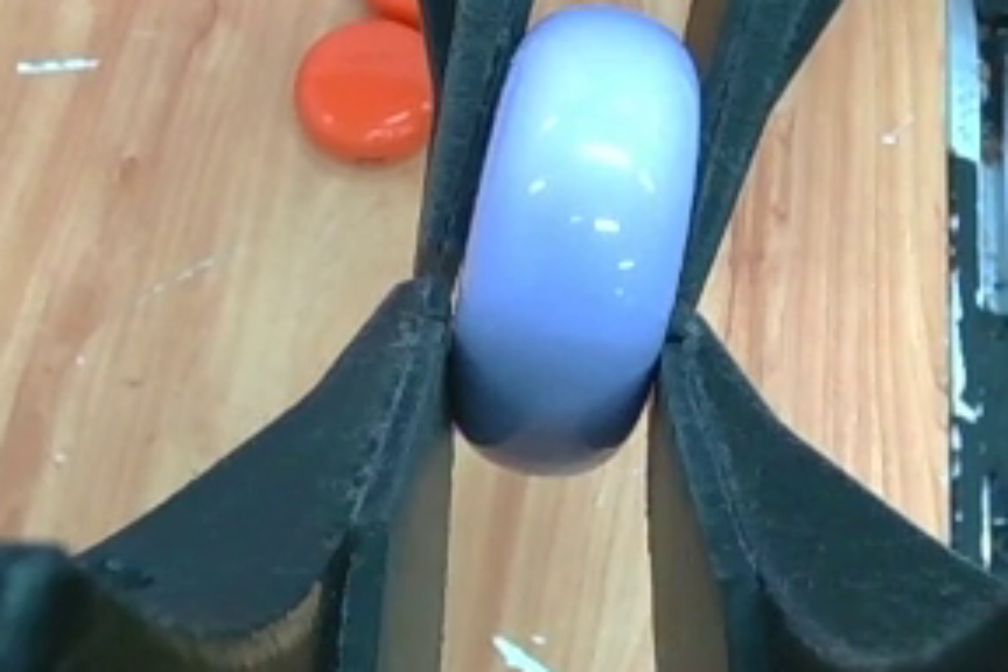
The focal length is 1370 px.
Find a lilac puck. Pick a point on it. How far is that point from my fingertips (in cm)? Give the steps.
Where the fingertips would meet: pixel (550, 326), depth ≈ 14.9 cm
Lilac puck: pixel (572, 274), depth ≈ 12.6 cm
Ahead = object depth - fingertip depth = 12.6 - 14.9 = -2.3 cm
Right of the fingertips ≈ 0.2 cm
Down from the fingertips ≈ -0.8 cm
Straight-line distance = sqrt(ahead^2 + right^2 + down^2) = sqrt((-2.3)^2 + 0.2^2 + (-0.8)^2) = 2.4 cm
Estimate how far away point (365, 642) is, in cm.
7.9
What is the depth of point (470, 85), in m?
0.154
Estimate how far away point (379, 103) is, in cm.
42.7
